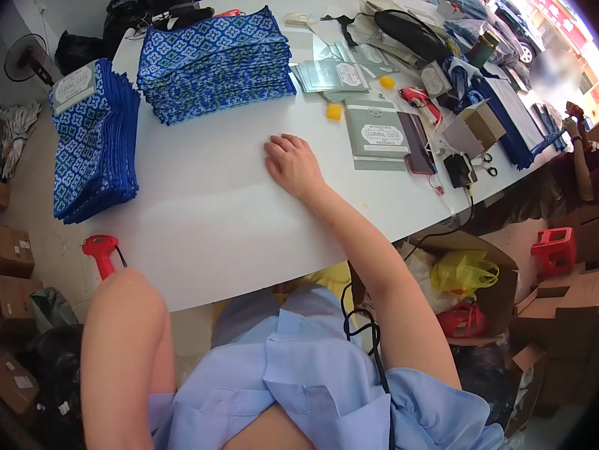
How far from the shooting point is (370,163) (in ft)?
1.48

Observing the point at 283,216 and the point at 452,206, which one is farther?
the point at 452,206

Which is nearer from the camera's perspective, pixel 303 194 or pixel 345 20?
pixel 303 194

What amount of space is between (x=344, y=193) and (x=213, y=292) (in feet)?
1.00

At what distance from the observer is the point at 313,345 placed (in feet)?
0.80

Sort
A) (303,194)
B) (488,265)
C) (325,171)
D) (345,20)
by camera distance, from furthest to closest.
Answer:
(488,265), (345,20), (325,171), (303,194)

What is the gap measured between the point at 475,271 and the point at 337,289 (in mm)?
836

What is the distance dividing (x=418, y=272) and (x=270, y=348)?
38.32 inches

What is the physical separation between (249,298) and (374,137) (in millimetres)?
470

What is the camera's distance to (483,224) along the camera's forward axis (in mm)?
1191

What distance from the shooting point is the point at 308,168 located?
0.39 metres

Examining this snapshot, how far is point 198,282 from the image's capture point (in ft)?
1.23

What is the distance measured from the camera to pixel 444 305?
3.140 ft

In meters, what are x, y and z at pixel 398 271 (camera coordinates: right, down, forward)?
(0.137, 0.065, 0.294)

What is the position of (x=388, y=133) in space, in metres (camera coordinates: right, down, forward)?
(0.200, -0.200, 0.457)

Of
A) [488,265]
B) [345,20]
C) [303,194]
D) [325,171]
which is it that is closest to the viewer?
[303,194]

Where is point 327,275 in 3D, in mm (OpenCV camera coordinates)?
(70, 124, 558)

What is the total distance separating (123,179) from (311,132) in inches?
15.15

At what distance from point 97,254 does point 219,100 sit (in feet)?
1.36

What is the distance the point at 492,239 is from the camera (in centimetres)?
109.4

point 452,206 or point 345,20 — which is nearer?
point 452,206

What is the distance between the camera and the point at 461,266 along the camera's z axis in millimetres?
901

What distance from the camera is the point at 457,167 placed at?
437mm
